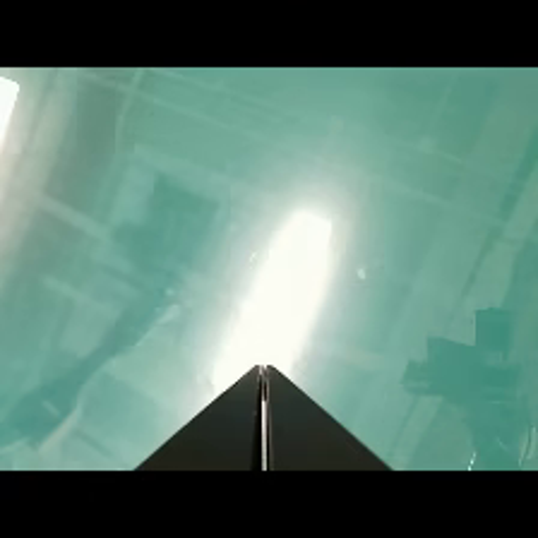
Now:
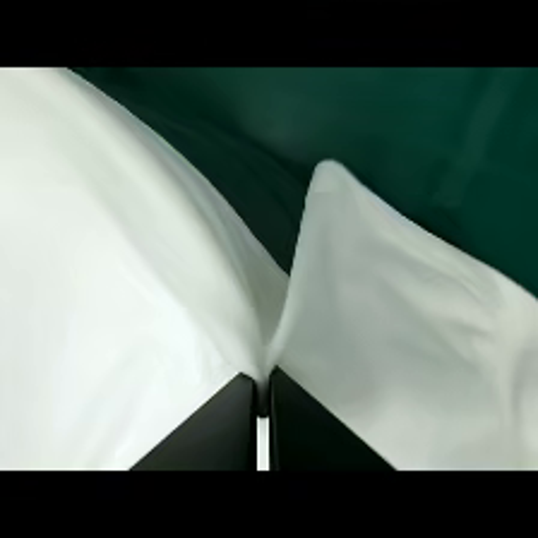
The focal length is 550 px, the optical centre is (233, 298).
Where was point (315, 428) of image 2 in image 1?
on the gripper
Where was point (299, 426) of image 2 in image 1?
on the gripper
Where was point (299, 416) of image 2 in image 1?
on the gripper
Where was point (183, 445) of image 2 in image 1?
on the gripper
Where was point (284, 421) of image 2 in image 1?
on the gripper
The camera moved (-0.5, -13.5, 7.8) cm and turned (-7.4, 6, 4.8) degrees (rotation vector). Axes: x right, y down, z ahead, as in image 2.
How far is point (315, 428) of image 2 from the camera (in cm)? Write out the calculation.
Same point in image 1: it moves with the camera, so can't triangulate
Depth by eye ≈ 12.0 cm
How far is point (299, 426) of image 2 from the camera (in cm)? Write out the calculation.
Same point in image 1: it moves with the camera, so can't triangulate
Depth by eye ≈ 12.2 cm
